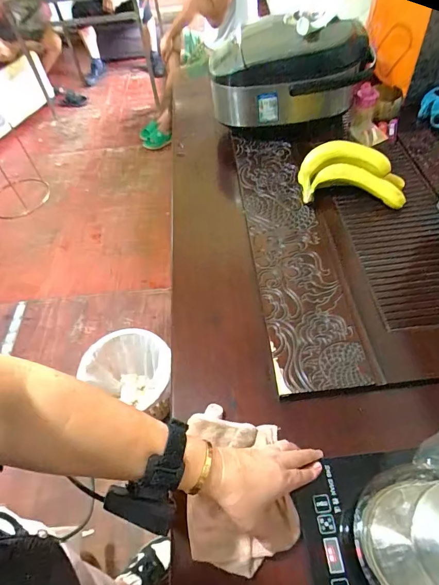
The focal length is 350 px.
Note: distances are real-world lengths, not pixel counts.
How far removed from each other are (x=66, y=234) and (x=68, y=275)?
247 millimetres

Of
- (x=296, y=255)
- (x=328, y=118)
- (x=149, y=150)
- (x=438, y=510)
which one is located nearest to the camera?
(x=438, y=510)

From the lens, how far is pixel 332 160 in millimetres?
704

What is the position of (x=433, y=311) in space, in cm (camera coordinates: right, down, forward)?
(34.9, 3.1, 57.7)

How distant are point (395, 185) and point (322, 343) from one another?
375 millimetres

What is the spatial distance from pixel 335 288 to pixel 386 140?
0.44 meters

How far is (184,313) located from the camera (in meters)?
0.73

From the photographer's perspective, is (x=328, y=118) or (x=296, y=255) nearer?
(x=296, y=255)

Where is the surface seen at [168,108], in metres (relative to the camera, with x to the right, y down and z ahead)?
(-0.327, -1.185, 2.282)

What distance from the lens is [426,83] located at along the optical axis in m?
0.89

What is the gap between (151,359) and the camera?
3.812ft

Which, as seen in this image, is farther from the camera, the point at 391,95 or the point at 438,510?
the point at 391,95

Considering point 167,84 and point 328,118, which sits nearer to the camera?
point 328,118

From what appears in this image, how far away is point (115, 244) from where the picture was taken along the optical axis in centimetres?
173.4

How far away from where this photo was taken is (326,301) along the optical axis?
596 millimetres

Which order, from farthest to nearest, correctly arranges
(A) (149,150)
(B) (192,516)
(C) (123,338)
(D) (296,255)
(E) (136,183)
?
(A) (149,150), (E) (136,183), (C) (123,338), (D) (296,255), (B) (192,516)

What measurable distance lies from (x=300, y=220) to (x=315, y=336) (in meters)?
0.27

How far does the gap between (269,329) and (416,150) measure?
59.0 cm

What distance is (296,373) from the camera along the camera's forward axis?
52.7 cm

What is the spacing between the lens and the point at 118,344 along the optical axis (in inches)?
45.18

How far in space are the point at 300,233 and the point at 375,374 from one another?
30.3 centimetres

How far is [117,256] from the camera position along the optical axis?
1714mm

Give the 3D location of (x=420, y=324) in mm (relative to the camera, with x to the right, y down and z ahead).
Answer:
(323, 51, 570)
